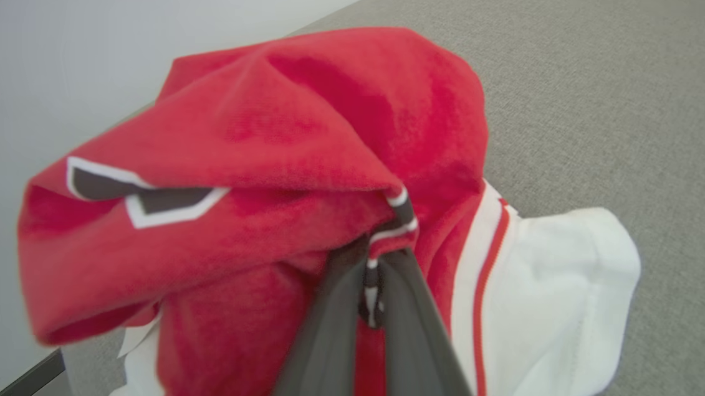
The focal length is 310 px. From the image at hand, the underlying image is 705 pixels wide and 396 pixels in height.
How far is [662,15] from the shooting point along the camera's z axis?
0.784ft

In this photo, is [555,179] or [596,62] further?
[596,62]

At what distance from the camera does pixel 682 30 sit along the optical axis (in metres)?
0.231

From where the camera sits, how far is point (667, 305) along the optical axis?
135 mm

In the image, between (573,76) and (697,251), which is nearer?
(697,251)

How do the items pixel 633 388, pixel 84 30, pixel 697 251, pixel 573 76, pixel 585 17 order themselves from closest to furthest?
pixel 633 388 → pixel 697 251 → pixel 573 76 → pixel 585 17 → pixel 84 30

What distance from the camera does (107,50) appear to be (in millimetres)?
309

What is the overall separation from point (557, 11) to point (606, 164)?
15.3 centimetres

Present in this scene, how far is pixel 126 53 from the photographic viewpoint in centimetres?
31.8

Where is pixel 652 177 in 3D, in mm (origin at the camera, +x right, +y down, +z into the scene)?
(173, -12, 171)

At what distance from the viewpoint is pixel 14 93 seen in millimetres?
282

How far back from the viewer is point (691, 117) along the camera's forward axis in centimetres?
19.2

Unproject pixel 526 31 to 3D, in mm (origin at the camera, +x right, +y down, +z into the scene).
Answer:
(135, -129, 235)

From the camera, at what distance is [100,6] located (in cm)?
28.5

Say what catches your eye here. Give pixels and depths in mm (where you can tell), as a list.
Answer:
- jersey (280, 162)
- seat (610, 101): 197 mm

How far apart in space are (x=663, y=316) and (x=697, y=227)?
6.1cm

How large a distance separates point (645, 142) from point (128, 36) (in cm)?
45.3

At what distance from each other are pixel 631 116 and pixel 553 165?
74 millimetres
